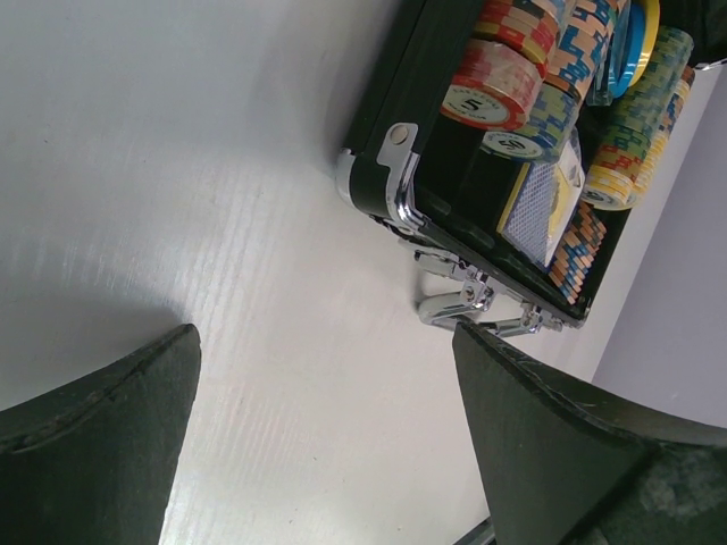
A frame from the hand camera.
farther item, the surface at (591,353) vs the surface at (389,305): the surface at (591,353)
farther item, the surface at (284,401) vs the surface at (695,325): the surface at (695,325)
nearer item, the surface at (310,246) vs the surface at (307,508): the surface at (310,246)
